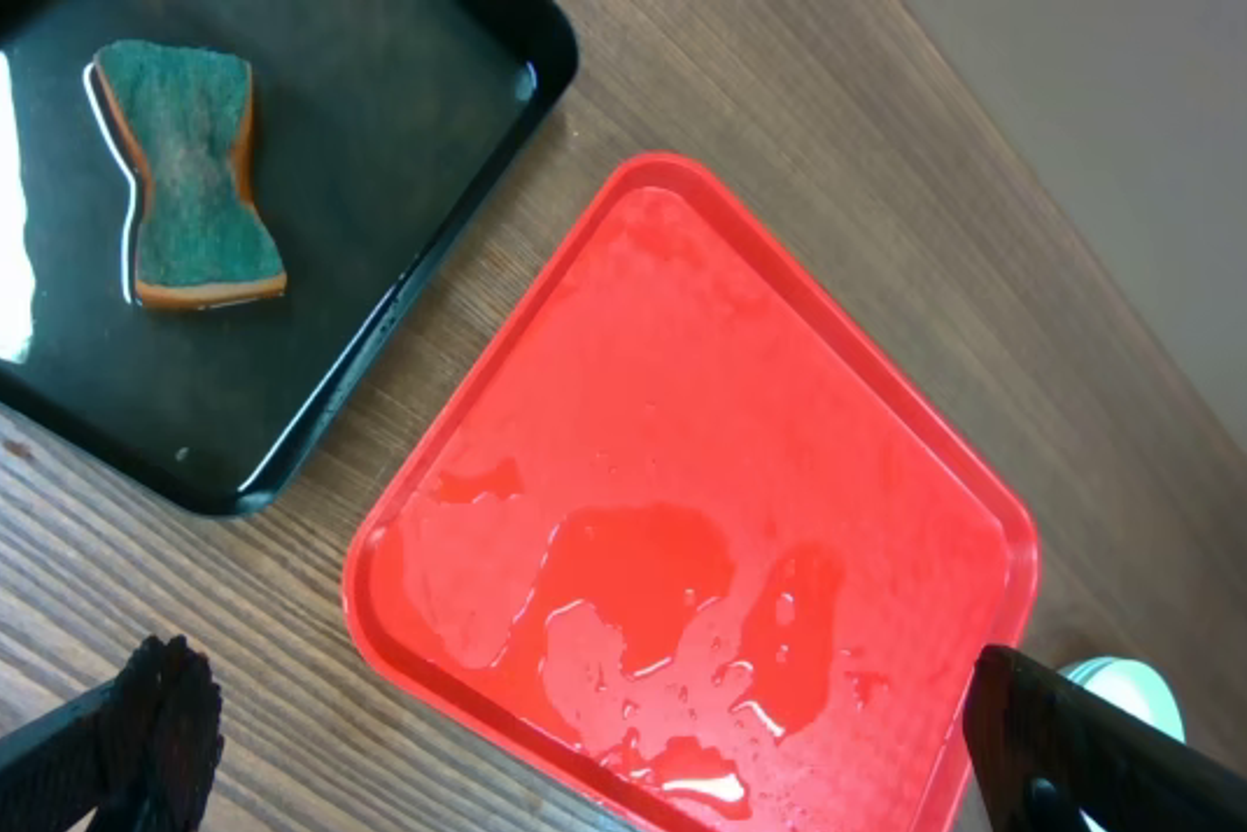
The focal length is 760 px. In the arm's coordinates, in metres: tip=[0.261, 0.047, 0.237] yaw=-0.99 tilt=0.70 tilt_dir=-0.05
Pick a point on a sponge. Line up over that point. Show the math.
Sponge: at (178, 92)
Where the gripper would land: (318, 546)
Offset right in the picture: about -0.063 m
Offset up in the picture: about 0.169 m
Picture right, in the arm's axes = (cos(yaw), sin(yaw)) = (cos(-0.99), sin(-0.99)) = (0.549, -0.836)
Picture up, in the arm's axes = (-sin(yaw), cos(yaw)) = (0.836, 0.549)
Move = offset right * picture right + offset up * picture up = -0.063 * (0.549, -0.836) + 0.169 * (0.836, 0.549) = (0.107, 0.145) m
New position = tip + move = (0.261, 0.047) + (0.107, 0.145) = (0.368, 0.192) m
Distance to move = sqrt(0.107^2 + 0.145^2) = 0.180 m
Lined up before the move (within 0.02 m)? 0.180 >= 0.02, so no
